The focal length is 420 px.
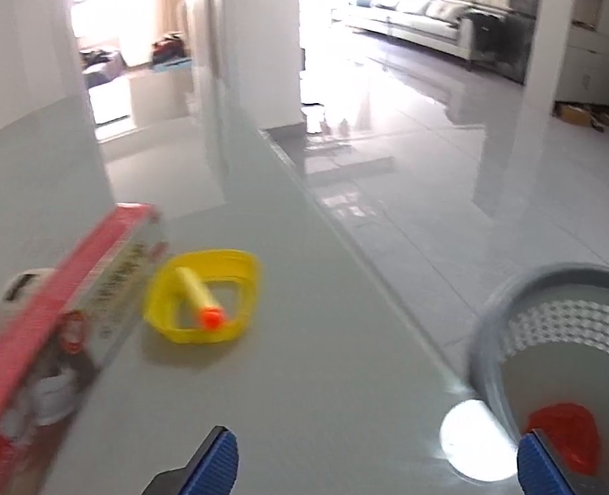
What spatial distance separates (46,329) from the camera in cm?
18.8

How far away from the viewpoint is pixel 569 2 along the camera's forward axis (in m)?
2.404

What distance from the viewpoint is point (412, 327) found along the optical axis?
0.248 m

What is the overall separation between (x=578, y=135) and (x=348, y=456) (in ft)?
11.086

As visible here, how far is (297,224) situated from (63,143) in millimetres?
537

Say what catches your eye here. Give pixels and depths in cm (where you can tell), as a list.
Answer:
- yellow dish [206, 296]
- grey table [311, 411]: 20.6 cm
- red-pink box [53, 344]: 19.1 cm

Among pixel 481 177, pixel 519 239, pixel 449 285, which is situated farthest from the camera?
pixel 481 177

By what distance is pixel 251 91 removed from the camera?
2.263 m

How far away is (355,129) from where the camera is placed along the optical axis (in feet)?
8.457

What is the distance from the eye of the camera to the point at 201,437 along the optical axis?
19.8 centimetres

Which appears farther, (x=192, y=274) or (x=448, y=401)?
(x=192, y=274)

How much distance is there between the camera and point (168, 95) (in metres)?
0.748

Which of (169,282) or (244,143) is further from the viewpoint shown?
(244,143)

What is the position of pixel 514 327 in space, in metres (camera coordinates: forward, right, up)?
(0.311, 0.175, -0.063)

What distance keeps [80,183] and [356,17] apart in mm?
6579

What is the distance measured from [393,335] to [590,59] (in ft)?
12.650

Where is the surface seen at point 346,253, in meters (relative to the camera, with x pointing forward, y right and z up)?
(0.311, 0.031, -0.004)

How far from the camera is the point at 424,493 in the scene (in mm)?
163
